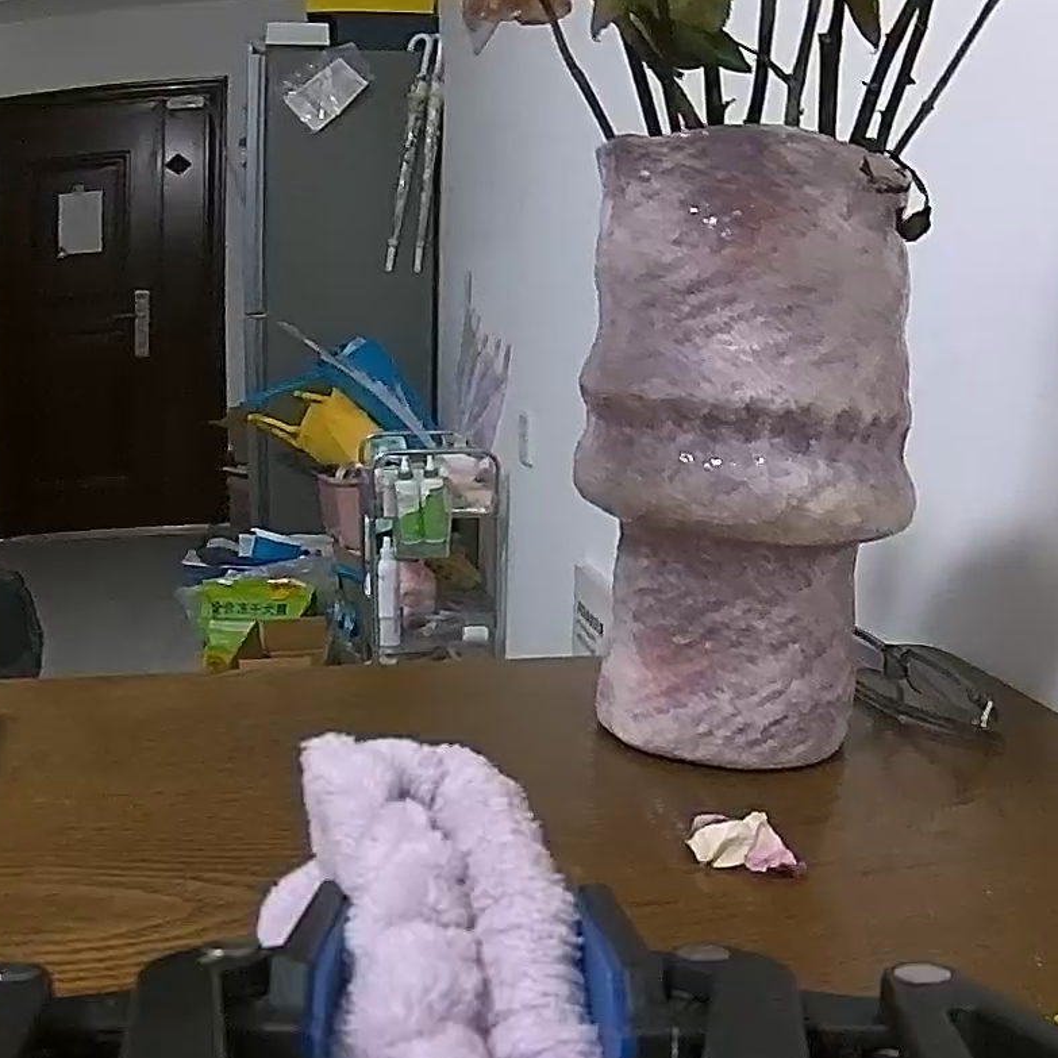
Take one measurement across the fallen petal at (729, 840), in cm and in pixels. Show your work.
Real size ≈ 3.2 cm
Edges: (687, 836), (788, 846)
Apparent size = √((788 − 687)² + (846 − 836)²) = 101 px
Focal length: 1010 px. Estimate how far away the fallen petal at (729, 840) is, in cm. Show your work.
Depth = focal length × real size / apparent size = 1010 × 3.2 / 101 = 32.0 cm
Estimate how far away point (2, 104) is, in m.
3.68
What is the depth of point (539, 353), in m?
1.59
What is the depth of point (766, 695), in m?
0.36
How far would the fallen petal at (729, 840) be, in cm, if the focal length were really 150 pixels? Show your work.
Depth = focal length × real size / apparent size = 150 × 3.2 / 101 = 4.8 cm
